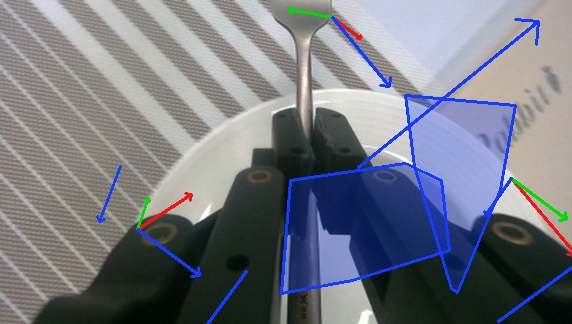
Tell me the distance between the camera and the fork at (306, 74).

0.118 m.

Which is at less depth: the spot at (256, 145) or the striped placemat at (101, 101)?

The spot at (256, 145).

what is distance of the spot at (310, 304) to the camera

0.087 m.

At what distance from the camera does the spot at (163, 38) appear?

0.177 m.

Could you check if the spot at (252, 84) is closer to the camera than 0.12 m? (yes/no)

No.

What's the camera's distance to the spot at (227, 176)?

0.140 m.

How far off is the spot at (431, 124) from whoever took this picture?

0.151 m.

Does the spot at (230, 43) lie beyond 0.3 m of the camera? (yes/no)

No.

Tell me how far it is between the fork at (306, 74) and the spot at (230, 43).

0.085 m.

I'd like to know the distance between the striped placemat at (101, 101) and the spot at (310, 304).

0.159 m.

